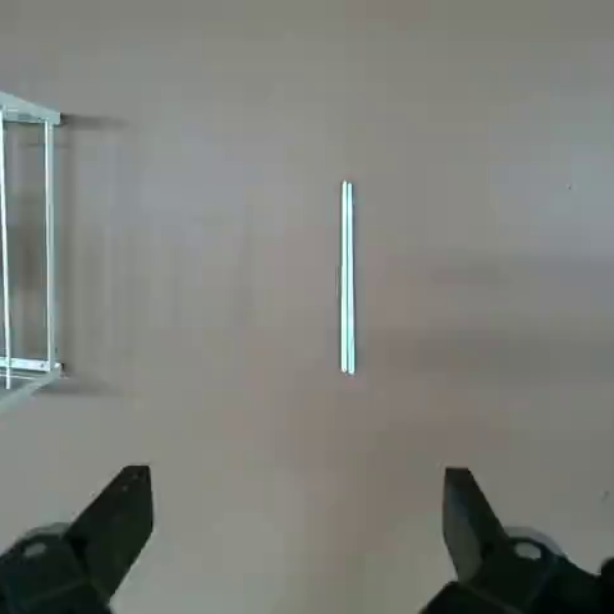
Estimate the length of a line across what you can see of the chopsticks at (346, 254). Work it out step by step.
Actual span ≈ 23.2 cm
Opposite edges: (345, 180), (348, 374)
Span in the image = √((348 - 345)² + (374 - 180)²) = 194 px
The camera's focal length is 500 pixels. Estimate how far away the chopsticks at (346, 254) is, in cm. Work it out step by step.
Distance from the camera = focal length · actual span / span in the image = 500 · 23.2 / 194 = 59.8 cm
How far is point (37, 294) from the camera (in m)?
0.608
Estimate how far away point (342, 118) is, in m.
0.564
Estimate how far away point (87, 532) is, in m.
0.107
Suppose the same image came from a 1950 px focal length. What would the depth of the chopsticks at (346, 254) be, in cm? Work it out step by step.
Distance from the camera = focal length · actual span / span in the image = 1950 · 23.2 / 194 = 233.2 cm
